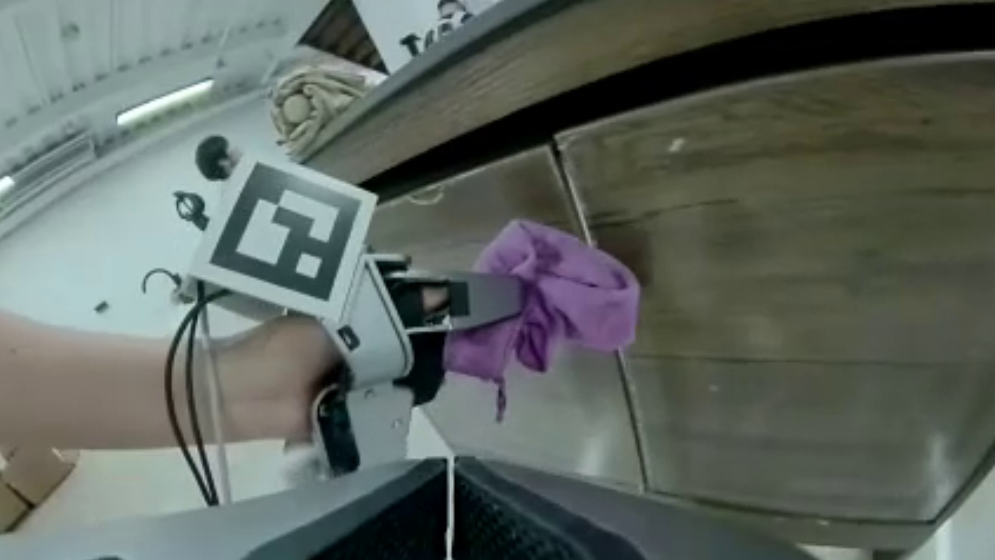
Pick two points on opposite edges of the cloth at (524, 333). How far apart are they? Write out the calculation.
Actual span ≈ 11.4 cm
Edges: (484, 380), (596, 250)
Span in the image = √((596 - 484)² + (380 - 250)²) = 172 px
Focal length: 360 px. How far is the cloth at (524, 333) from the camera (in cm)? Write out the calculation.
Distance = focal length × actual span / span in the image = 360 × 11.4 / 172 = 23.9 cm
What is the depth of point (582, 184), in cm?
22.9
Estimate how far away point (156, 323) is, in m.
3.903
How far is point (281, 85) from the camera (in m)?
0.313
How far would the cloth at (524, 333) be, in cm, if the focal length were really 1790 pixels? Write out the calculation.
Distance = focal length × actual span / span in the image = 1790 × 11.4 / 172 = 118.6 cm
